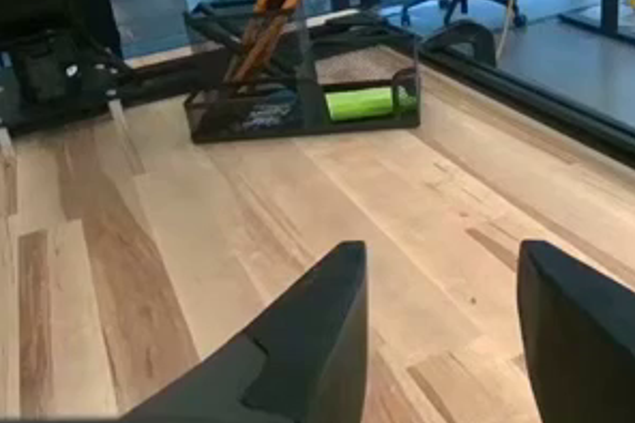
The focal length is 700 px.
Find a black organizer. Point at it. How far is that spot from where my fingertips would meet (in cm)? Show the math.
Where the fingertips would meet: pixel (457, 264), depth ≈ 10.9 cm
Black organizer: pixel (346, 56), depth ≈ 76.4 cm
Ahead = object depth − fingertip depth = 76.4 − 10.9 = 65.5 cm
Right of the fingertips ≈ -5.8 cm
Down from the fingertips ≈ -11.6 cm
Total distance = √(ahead² + right² + down²) = √(65.5² + (-5.8)² + (-11.6)²) = 66.8 cm
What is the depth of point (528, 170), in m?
0.505
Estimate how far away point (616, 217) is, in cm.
43.5
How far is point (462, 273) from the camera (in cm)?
40.1
